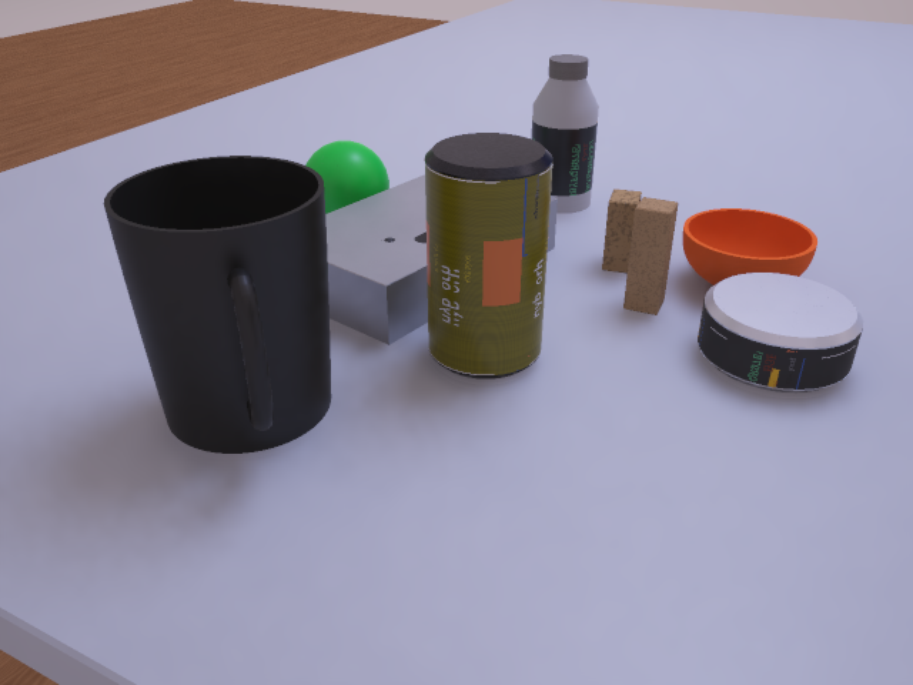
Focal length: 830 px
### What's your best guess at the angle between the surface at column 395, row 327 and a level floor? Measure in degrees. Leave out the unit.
90

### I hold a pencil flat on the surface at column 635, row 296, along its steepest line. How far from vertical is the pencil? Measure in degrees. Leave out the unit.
0

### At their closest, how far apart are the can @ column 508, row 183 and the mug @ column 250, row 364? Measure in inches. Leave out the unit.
2

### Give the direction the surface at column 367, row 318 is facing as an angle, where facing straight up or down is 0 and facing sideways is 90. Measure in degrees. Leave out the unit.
90

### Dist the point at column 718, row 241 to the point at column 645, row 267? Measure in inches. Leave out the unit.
4

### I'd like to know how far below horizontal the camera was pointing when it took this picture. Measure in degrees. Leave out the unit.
31

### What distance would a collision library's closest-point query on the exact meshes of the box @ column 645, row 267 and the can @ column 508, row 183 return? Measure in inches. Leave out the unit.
3

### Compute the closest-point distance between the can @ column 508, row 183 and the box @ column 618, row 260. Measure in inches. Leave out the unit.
4

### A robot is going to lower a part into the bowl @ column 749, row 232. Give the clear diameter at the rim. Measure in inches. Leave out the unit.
3

